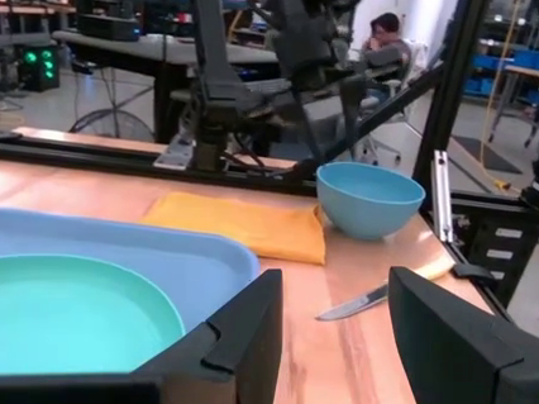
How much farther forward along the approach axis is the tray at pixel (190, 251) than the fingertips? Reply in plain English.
I'd say 32.3 cm.
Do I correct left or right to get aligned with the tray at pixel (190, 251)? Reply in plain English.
Left, as far as I can tell.
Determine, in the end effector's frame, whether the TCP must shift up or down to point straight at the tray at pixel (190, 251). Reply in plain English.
It's down in the gripper's frame.
